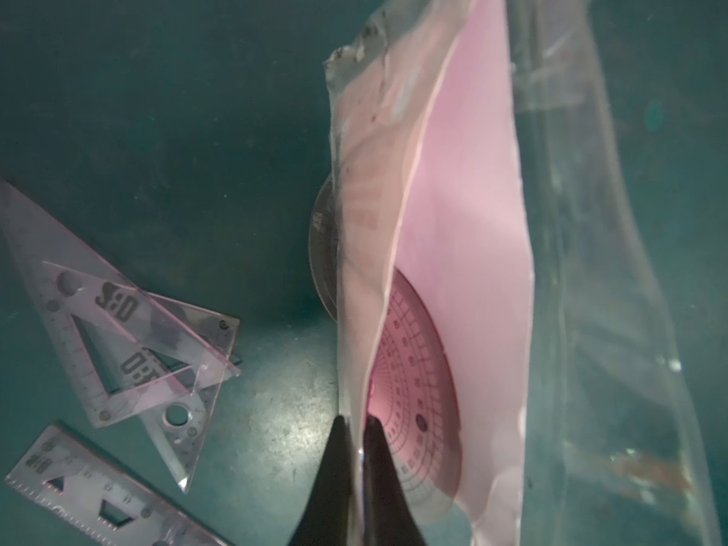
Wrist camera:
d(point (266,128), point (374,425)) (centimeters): 11.4
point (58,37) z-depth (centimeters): 11.2
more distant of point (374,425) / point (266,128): point (266,128)
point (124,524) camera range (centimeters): 13.7
